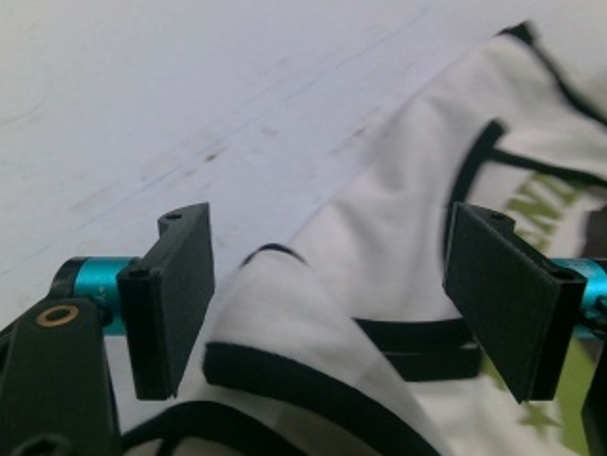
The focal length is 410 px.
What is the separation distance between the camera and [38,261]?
135 millimetres

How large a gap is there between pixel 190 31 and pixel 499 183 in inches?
7.16

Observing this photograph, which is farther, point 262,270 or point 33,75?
point 33,75

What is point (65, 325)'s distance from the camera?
6.3 centimetres

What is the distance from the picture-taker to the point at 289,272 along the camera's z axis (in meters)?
0.142

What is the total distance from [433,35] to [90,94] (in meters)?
0.220

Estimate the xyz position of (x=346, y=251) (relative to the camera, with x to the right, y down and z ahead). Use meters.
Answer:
(0.017, 0.009, 0.164)

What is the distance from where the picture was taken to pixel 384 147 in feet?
0.667

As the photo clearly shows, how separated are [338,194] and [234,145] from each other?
2.03 inches

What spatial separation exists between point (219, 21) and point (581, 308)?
0.753ft

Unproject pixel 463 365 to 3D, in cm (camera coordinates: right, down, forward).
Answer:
(5.3, 4.5, 13.7)

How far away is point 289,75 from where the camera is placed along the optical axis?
22.1 centimetres

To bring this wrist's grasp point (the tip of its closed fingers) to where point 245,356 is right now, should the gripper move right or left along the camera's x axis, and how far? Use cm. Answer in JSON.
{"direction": "left", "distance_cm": 2.3}

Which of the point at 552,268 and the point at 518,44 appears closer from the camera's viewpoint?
the point at 552,268

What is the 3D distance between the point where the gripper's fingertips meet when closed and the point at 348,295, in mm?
43

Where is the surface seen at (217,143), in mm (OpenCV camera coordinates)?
(-38, -37, 182)

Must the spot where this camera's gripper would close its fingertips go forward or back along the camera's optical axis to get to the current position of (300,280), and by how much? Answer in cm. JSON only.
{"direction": "forward", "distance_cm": 2.7}

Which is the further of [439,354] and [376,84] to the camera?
[376,84]

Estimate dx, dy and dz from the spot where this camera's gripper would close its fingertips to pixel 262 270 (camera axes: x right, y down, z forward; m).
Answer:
(-0.021, 0.007, 0.025)

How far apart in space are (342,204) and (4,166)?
0.133 m

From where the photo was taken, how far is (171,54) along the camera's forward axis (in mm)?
209

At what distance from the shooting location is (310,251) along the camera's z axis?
160 mm

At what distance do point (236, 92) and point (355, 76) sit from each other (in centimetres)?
7.1

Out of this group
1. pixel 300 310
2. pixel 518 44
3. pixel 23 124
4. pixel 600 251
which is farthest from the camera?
pixel 518 44

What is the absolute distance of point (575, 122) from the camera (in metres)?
0.250

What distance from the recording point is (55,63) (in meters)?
0.188

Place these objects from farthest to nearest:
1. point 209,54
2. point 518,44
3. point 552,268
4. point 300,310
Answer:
point 518,44, point 209,54, point 300,310, point 552,268
